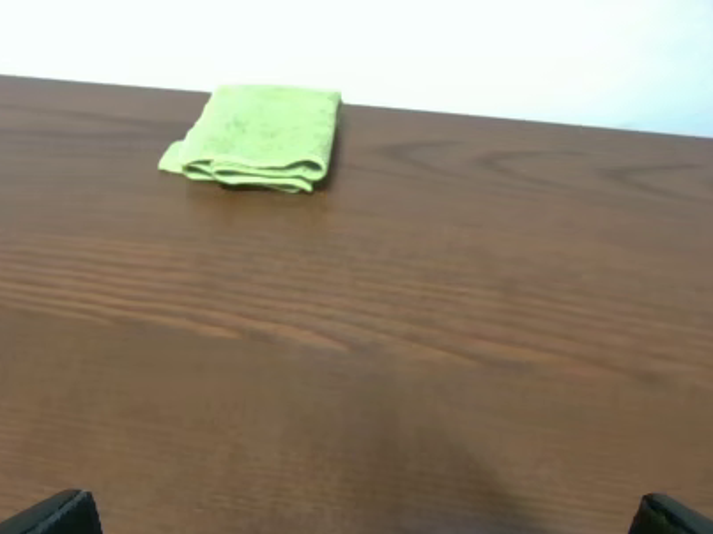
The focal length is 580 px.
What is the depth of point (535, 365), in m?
0.326
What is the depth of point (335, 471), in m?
0.270
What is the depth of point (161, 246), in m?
0.394
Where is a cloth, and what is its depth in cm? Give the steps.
Location: (262, 131)
Opposite edges: (192, 127), (331, 144)
Apparent size = √((331 - 192)² + (144 - 127)²) = 140 px
True size ≈ 12.0 cm
Depth = focal length × true size / apparent size = 580 × 12.0 / 140 = 49.7 cm
